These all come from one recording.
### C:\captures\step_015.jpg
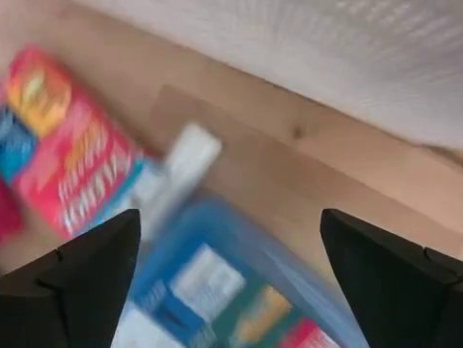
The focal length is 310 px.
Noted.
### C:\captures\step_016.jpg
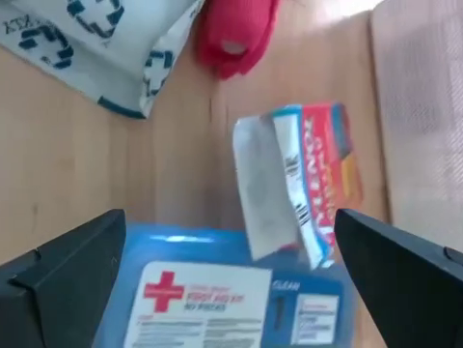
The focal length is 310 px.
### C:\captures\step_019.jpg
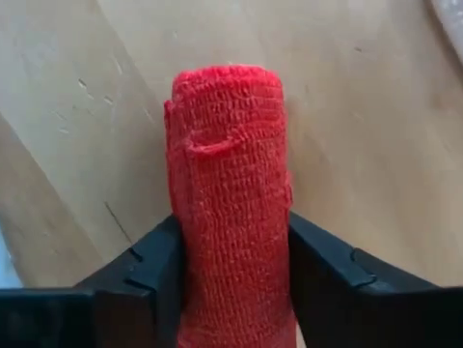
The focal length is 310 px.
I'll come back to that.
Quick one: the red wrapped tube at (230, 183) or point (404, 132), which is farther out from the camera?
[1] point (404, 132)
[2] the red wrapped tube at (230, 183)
[1] point (404, 132)

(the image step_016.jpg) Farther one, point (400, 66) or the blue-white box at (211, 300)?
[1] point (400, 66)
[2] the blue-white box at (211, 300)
[1] point (400, 66)

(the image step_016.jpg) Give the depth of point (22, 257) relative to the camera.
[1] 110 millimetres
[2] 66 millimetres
[2] 66 millimetres

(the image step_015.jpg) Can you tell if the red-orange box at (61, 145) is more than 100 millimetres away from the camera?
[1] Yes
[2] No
[1] Yes

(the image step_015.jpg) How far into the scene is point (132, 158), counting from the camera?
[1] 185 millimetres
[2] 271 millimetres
[1] 185 millimetres

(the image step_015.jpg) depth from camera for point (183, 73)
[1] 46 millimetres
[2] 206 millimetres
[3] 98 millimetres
[2] 206 millimetres

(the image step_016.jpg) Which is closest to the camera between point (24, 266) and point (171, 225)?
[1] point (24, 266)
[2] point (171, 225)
[1] point (24, 266)

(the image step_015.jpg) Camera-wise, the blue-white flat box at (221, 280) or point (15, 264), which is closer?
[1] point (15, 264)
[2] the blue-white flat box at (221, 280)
[2] the blue-white flat box at (221, 280)

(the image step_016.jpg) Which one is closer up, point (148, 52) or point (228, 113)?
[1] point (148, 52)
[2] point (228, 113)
[1] point (148, 52)

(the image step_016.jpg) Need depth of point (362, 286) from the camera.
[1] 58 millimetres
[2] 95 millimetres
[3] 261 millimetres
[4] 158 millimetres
[2] 95 millimetres

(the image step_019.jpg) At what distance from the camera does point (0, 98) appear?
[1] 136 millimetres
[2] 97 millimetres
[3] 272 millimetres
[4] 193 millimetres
[2] 97 millimetres

